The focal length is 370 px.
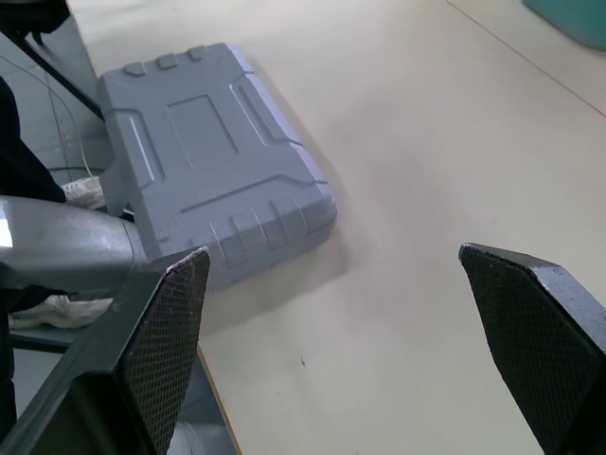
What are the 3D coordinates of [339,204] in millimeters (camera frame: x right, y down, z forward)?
(27, -18, 265)

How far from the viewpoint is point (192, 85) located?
0.924ft

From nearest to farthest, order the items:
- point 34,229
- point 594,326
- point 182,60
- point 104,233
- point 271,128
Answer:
1. point 594,326
2. point 271,128
3. point 182,60
4. point 34,229
5. point 104,233

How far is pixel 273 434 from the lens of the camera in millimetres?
200

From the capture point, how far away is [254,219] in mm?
219

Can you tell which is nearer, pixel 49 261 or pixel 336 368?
pixel 336 368

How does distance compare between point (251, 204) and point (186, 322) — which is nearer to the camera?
point (186, 322)

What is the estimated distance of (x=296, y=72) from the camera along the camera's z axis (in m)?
0.343

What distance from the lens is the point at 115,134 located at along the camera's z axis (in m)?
0.264

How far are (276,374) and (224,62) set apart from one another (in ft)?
0.783

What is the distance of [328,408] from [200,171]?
16.2 centimetres

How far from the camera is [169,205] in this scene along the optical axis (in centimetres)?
22.4

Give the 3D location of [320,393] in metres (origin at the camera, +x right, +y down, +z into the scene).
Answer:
(0.011, 0.093, 0.209)

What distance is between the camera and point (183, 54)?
302 millimetres

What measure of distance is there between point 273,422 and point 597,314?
7.13 inches

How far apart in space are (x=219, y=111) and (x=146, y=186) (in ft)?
0.255

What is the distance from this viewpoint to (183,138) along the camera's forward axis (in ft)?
0.830

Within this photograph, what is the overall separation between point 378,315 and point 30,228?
0.332 metres

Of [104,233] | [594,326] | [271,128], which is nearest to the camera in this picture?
[594,326]

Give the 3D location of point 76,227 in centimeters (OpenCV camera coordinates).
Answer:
(-24.0, -0.2, 39.2)

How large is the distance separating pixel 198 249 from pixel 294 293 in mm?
145

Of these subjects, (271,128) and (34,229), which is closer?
(271,128)

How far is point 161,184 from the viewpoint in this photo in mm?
233
